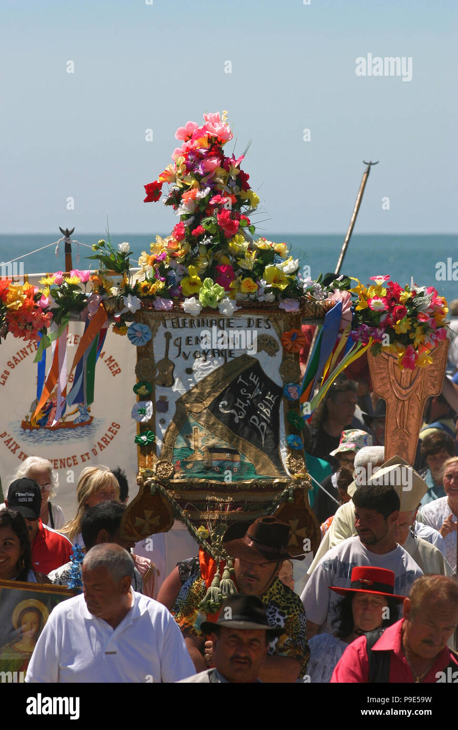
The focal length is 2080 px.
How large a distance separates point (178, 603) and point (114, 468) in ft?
16.2

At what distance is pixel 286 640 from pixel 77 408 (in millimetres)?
5017

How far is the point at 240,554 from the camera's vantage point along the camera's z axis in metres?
11.4

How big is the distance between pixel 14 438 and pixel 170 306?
4.20 metres

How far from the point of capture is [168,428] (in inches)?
491

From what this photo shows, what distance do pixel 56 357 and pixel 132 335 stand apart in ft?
2.70

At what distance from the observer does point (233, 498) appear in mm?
12078

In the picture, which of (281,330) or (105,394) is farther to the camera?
(105,394)

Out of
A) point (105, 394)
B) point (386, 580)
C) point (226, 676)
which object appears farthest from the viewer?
point (105, 394)

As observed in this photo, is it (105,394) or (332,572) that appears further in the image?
(105,394)

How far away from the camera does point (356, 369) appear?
19437mm

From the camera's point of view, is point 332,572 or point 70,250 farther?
point 70,250

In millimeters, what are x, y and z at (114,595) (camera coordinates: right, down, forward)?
(-516, 1046, 9422)

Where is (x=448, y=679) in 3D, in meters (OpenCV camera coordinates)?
(0.98, 1.41, 9.31)

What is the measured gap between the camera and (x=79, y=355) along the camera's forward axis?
13109mm

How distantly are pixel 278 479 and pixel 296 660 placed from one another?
1.71 m

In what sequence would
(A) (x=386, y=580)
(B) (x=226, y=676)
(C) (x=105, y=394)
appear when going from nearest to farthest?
(B) (x=226, y=676) → (A) (x=386, y=580) → (C) (x=105, y=394)

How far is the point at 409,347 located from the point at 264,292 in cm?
113

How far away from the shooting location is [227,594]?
1150 cm

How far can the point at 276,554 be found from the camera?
11.1m

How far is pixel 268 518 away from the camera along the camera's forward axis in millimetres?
11703

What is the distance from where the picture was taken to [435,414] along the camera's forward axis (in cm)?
1880

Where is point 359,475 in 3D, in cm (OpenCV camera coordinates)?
(86, 72, 1367)
